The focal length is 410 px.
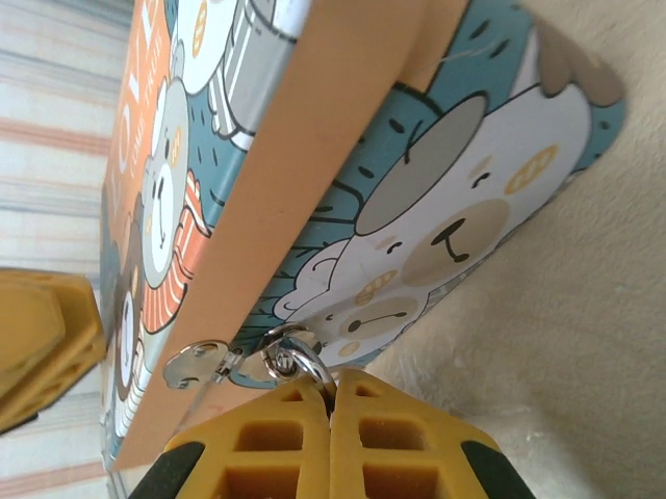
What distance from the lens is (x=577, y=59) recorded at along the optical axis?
0.063m

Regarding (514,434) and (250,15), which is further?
(514,434)

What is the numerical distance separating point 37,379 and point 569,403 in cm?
15.0

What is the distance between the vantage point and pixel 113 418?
11.9 centimetres

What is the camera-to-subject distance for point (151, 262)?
87 mm

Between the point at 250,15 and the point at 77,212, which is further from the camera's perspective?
the point at 77,212

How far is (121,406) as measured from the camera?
0.109 m

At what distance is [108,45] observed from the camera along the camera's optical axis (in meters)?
0.681

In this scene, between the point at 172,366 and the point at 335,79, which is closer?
the point at 335,79

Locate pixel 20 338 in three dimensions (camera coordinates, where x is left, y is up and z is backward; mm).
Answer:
(84, -24, -108)

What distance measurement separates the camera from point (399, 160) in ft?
0.199

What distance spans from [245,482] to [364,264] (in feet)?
0.140

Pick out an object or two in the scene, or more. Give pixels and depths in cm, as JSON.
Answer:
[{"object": "silvery hasp plate", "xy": [191, 364], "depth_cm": 8.4}]

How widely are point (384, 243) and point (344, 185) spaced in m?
0.020

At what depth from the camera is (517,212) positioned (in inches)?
3.32

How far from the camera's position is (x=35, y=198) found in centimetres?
62.1

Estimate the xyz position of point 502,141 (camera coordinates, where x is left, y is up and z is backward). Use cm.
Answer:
(-2.7, 1.7, -6.5)

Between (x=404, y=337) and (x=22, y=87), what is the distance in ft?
2.476
